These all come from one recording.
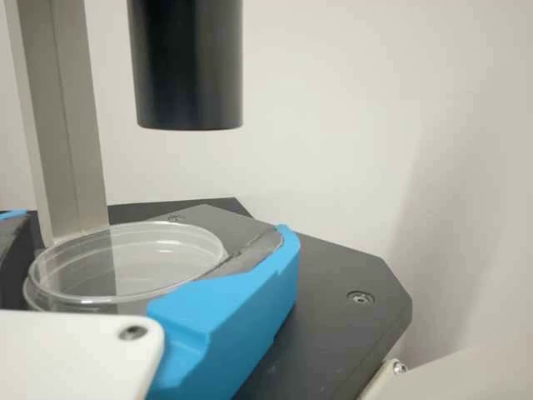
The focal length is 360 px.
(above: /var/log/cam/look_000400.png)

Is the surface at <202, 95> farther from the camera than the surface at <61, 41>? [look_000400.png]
No.
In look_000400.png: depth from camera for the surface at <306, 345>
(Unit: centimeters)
13.5 cm.
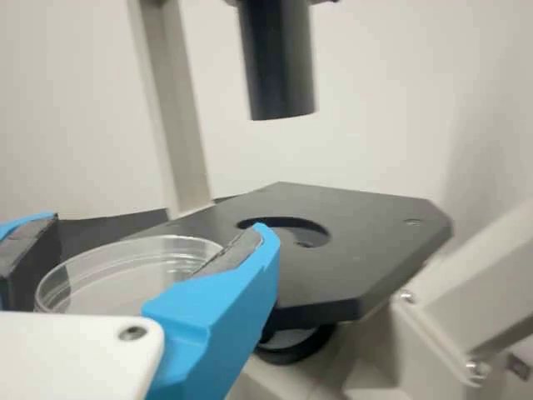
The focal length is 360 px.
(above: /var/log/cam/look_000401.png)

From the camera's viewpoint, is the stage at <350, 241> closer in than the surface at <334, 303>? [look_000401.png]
No.
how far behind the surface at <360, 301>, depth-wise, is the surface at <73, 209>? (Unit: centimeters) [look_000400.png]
9.9 cm.
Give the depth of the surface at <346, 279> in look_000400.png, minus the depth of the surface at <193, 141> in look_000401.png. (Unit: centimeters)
-17.1 cm.
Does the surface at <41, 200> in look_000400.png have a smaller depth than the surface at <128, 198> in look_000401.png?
Yes.
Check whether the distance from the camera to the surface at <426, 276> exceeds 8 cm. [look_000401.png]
Yes.
